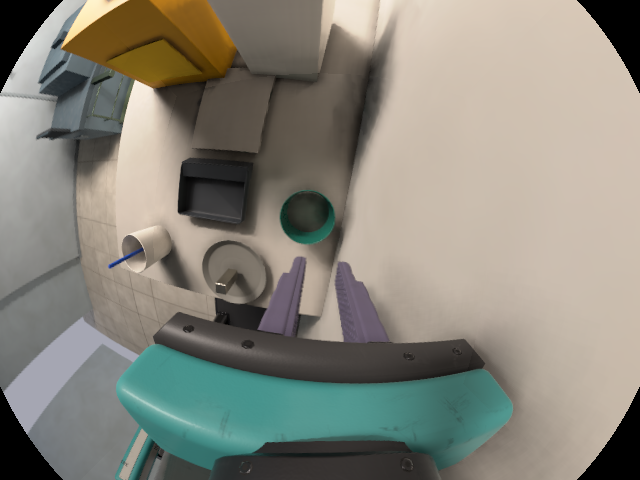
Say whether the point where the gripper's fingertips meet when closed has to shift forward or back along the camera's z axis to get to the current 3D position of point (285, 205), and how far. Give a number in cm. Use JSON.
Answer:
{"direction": "forward", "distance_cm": 23.1}

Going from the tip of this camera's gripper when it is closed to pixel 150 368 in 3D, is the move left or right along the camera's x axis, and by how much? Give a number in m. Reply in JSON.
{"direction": "left", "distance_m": 0.050}

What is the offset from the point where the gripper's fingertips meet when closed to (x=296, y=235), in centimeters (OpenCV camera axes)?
(-5.2, -4.0, 25.3)

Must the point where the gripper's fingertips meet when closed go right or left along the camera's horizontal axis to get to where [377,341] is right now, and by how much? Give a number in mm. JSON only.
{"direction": "right", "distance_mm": 26}

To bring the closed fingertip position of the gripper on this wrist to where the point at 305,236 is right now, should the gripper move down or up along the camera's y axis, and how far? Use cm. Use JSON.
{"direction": "up", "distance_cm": 3.8}

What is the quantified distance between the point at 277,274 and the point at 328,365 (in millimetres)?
486

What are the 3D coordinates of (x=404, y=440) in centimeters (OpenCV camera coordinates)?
(2.1, 4.9, 3.2)

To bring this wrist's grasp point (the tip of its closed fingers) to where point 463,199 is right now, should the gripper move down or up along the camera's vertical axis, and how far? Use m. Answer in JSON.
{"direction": "up", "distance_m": 0.054}

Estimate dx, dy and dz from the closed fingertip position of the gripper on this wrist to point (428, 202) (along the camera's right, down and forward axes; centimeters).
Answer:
(8.0, -5.8, -6.3)

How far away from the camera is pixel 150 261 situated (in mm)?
402

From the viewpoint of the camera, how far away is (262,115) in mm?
411

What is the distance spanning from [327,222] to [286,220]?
0.093 metres

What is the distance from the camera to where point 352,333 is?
0.340 ft

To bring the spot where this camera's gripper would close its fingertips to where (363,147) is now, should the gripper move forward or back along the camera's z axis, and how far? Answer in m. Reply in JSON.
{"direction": "forward", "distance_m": 0.181}

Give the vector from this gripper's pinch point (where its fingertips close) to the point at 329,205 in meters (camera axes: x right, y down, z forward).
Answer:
(0.020, -0.104, 0.245)

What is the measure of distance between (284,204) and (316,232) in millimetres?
112

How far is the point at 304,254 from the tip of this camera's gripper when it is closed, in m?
0.315

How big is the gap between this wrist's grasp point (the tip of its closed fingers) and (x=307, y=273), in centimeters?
33.3

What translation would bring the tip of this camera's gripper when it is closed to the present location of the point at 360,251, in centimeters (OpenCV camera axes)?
(5.9, -1.3, 10.2)

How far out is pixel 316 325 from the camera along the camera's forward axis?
642mm
